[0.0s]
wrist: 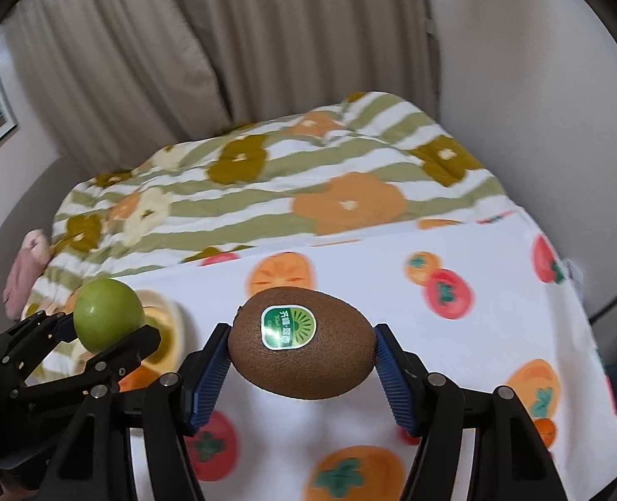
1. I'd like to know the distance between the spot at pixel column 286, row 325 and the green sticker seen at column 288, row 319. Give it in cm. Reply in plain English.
Measured point to point, the spot at pixel column 286, row 325 and the green sticker seen at column 288, row 319 are 0.2 centimeters apart.
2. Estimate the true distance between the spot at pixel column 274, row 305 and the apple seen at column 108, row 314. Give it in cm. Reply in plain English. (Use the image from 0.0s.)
The spot at pixel column 274, row 305 and the apple seen at column 108, row 314 are 10.6 centimeters apart.
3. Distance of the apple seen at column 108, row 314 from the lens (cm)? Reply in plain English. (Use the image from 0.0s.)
From the lens, the apple seen at column 108, row 314 is about 11.3 centimeters away.
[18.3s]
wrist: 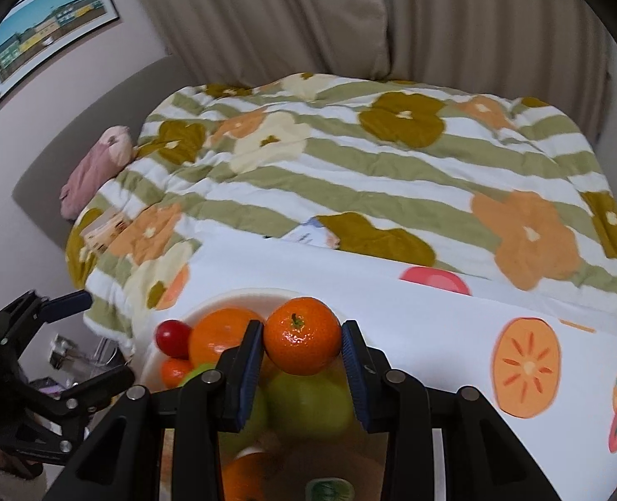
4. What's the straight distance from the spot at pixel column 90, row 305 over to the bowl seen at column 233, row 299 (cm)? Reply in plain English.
The real-world distance between the spot at pixel column 90, row 305 and the bowl seen at column 233, row 299 is approximately 13.6 centimeters.
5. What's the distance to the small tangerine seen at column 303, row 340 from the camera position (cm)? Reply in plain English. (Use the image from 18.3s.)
The picture puts the small tangerine seen at column 303, row 340 at a depth of 10.3 centimeters.
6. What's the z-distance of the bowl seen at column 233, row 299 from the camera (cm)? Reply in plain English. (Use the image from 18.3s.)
Looking through the camera, the bowl seen at column 233, row 299 is about 18.7 centimeters away.
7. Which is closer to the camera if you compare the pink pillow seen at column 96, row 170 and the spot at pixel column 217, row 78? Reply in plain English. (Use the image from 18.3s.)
Between the pink pillow seen at column 96, row 170 and the spot at pixel column 217, row 78, the one that comes first in depth is the pink pillow seen at column 96, row 170.
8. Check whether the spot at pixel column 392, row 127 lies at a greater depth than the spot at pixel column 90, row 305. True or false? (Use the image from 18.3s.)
true
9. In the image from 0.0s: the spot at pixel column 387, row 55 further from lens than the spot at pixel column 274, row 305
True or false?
true
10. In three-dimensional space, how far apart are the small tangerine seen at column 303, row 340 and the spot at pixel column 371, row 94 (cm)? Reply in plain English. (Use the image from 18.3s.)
The small tangerine seen at column 303, row 340 and the spot at pixel column 371, row 94 are 84.9 centimeters apart.
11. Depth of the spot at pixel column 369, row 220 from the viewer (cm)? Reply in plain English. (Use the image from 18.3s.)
The spot at pixel column 369, row 220 has a depth from the camera of 48.8 centimeters.
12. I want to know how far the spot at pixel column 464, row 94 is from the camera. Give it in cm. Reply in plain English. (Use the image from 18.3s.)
The estimated depth of the spot at pixel column 464, row 94 from the camera is 72.5 centimeters.
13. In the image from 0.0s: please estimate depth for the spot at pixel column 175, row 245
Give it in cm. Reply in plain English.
The camera sees the spot at pixel column 175, row 245 at a depth of 68.0 centimeters.
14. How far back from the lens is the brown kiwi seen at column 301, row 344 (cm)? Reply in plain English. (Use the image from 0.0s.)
From where the picture was taken, the brown kiwi seen at column 301, row 344 is about 8.8 centimeters away.
